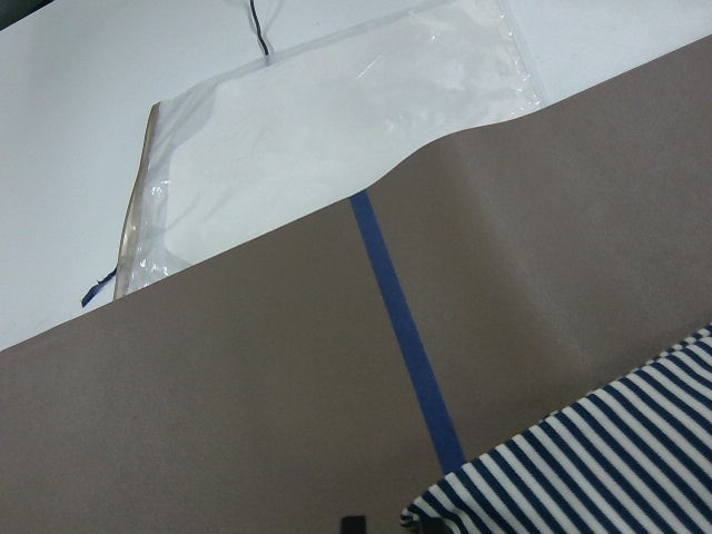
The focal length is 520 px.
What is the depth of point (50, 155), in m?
0.586
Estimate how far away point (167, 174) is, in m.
0.496
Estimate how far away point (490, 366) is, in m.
0.210
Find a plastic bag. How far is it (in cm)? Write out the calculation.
Position in the image: (263, 145)
Endpoints: (131, 203), (511, 34)
Span in the image = sqrt((511 - 131)^2 + (203 - 34)^2) = 416 px
Real span: about 37.6 cm
Distance from the camera = focal length * real span / span in the image = 520 * 37.6 / 416 = 47.0 cm
